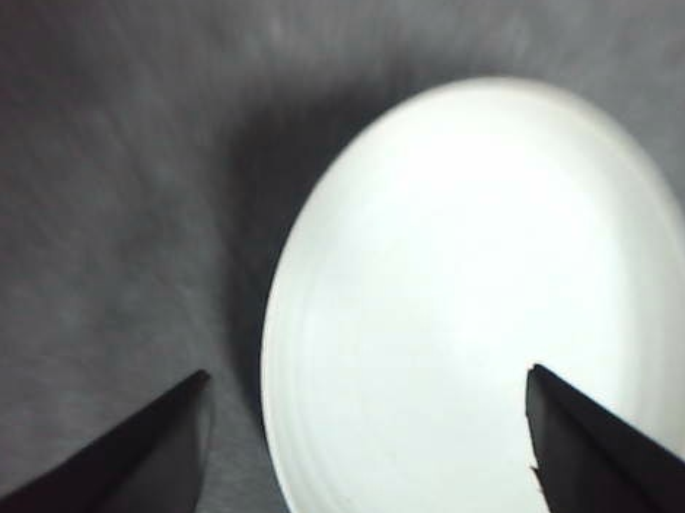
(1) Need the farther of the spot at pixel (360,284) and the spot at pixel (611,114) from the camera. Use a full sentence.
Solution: Depth comparison of the spot at pixel (360,284) and the spot at pixel (611,114): the farther is the spot at pixel (611,114).
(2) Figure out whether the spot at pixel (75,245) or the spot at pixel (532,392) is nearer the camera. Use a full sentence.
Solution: For the spot at pixel (532,392) versus the spot at pixel (75,245), closer to the camera is the spot at pixel (532,392).
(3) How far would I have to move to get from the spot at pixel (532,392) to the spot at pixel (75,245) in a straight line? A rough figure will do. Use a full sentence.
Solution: The Euclidean distance from the spot at pixel (532,392) to the spot at pixel (75,245) measures 17 cm.
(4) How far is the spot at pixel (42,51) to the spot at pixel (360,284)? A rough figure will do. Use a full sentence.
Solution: The 3D distance between the spot at pixel (42,51) and the spot at pixel (360,284) comes to 14 cm.
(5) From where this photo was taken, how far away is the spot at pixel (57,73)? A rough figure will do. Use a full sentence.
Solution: The range from the camera to the spot at pixel (57,73) is 23 cm.
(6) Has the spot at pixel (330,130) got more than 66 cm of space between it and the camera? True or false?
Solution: False.
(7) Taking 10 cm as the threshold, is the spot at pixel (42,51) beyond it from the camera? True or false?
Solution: True.
